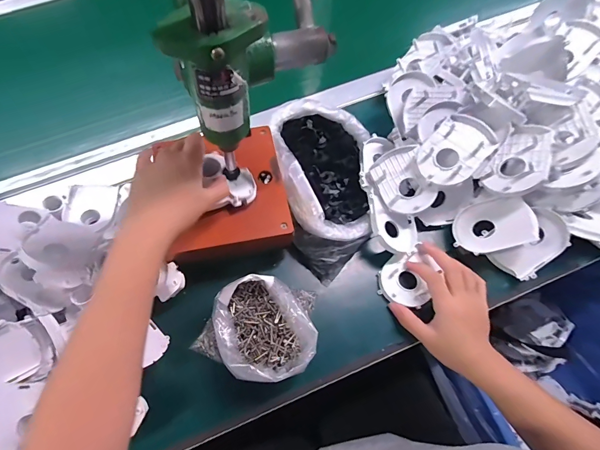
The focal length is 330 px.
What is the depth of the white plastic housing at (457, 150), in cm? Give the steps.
Edges: (484, 122), (427, 182)
Actual size: about 9.8 cm
Size in the image = sqrt((484 - 427)^2 + (182 - 122)^2) = 83 px
Depth = focal length * actual size / size in the image = 330 * 9.8 / 83 = 39.0 cm
